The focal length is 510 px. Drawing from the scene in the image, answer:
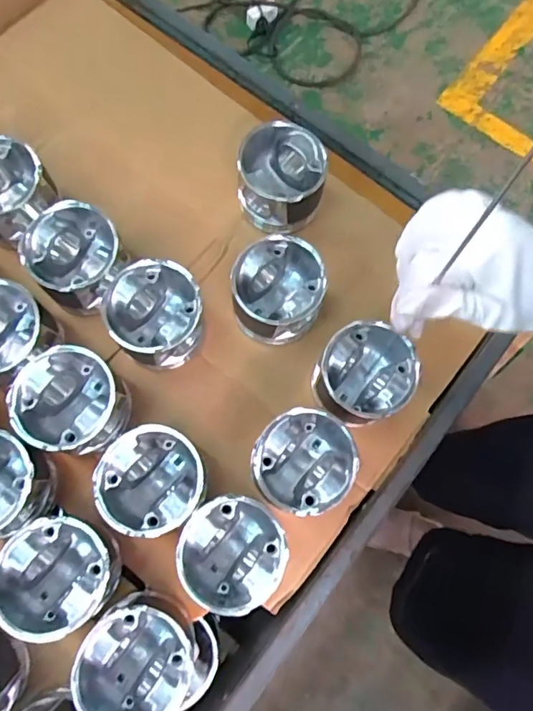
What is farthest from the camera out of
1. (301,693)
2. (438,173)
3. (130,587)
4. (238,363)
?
(438,173)

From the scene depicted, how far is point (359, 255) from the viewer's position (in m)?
0.600

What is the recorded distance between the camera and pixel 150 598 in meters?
0.468

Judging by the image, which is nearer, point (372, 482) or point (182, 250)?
point (372, 482)

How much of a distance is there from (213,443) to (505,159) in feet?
4.200

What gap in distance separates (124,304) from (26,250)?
0.107 meters

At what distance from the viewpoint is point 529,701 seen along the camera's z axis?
49.7 cm

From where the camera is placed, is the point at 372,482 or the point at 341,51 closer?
the point at 372,482

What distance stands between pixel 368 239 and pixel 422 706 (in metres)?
1.026

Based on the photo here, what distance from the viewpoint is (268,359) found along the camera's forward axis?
0.568 m

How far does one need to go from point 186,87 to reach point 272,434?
45.6cm

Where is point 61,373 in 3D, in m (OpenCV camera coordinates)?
(-0.191, 0.017, 0.478)

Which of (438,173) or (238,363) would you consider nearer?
(238,363)

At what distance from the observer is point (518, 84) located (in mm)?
1433

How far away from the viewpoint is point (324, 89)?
4.625 feet

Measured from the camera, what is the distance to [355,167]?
0.641 meters

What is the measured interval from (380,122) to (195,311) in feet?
4.150

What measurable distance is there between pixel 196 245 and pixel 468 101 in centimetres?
120.3

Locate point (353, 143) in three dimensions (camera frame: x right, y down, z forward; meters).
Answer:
(0.107, -0.260, 0.633)

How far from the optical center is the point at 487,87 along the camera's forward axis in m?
1.452

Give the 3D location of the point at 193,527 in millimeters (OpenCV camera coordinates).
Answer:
(-64, 149, 446)

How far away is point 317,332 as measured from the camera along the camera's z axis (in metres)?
0.577

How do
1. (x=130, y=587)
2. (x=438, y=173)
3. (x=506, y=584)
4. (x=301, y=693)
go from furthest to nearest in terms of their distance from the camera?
(x=438, y=173) > (x=301, y=693) > (x=506, y=584) > (x=130, y=587)
